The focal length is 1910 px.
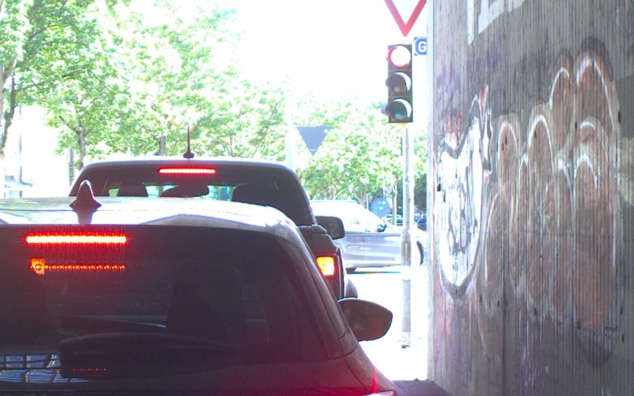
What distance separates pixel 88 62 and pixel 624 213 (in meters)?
52.5

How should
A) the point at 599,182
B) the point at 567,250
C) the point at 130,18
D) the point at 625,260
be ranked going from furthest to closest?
the point at 130,18
the point at 567,250
the point at 599,182
the point at 625,260

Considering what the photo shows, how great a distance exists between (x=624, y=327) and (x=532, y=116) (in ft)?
8.98

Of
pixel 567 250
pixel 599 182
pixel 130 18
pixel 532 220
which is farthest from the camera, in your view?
pixel 130 18

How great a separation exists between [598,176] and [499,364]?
3.47m

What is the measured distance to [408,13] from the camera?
1973cm

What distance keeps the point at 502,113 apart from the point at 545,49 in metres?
1.75

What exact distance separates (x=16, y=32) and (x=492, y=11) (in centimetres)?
4287

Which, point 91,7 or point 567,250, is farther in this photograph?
point 91,7

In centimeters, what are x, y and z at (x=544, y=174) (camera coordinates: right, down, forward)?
(132, -14, 1110)

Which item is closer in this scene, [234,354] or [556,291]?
[234,354]

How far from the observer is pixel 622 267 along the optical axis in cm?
889

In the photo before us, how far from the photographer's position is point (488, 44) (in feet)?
43.5

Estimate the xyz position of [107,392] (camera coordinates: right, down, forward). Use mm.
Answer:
(-476, 439, 4312)

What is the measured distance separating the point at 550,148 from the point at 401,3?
1108 cm

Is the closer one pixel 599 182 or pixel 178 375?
pixel 178 375

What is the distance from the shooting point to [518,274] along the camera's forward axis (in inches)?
472

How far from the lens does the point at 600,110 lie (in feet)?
31.1

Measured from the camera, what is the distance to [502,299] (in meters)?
12.6

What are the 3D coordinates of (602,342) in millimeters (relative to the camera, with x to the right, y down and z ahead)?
(1418, 711, 9513)

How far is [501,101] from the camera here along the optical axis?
42.0 ft

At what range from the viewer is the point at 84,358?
193 inches

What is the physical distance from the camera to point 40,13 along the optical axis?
178ft
